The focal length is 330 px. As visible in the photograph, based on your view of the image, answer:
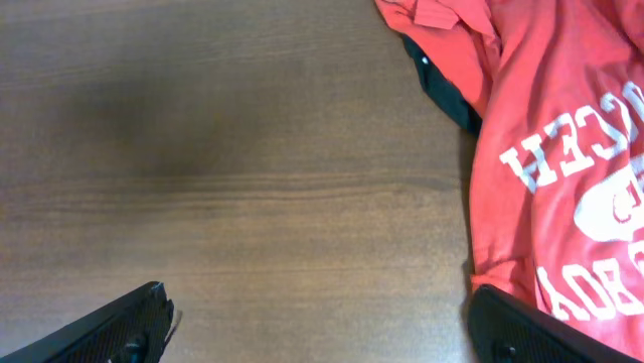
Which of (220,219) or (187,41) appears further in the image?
(187,41)

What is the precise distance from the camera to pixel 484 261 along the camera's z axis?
0.295 m

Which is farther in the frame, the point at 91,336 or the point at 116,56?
the point at 116,56

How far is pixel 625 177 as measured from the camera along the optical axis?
27.8 cm

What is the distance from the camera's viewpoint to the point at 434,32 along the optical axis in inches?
13.95

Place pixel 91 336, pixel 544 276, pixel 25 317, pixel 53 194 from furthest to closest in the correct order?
1. pixel 53 194
2. pixel 25 317
3. pixel 544 276
4. pixel 91 336

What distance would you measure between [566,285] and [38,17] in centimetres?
67.5

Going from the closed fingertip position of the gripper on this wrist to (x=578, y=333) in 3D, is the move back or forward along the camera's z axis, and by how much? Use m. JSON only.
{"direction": "back", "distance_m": 0.030}

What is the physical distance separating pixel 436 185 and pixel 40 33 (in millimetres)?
540

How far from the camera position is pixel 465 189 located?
1.067ft

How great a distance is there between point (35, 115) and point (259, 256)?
1.104 feet

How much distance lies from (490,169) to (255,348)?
0.277m

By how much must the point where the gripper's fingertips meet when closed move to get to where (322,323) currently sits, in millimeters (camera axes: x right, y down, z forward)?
(3, 98, 209)

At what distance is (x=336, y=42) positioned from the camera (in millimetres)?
385

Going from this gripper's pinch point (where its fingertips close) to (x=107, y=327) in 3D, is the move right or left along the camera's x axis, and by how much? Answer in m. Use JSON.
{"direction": "left", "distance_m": 0.044}

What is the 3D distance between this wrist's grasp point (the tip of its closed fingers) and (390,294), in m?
0.232

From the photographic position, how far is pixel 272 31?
398 millimetres

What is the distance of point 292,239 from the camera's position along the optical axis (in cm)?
32.7

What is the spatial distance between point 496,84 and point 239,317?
0.336 meters

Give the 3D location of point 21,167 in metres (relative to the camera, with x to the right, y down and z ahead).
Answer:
(-0.349, -0.015, 0.380)

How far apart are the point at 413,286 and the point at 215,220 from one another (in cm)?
20.7

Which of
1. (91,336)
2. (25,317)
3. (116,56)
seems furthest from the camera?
(116,56)

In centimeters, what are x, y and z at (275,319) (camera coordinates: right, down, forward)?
(-4.2, 13.1, 30.9)

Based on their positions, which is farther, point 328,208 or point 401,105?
point 401,105

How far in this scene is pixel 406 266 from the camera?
12.22 inches

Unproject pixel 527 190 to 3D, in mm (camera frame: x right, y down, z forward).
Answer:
(185, 8, 287)

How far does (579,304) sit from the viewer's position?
0.799 feet
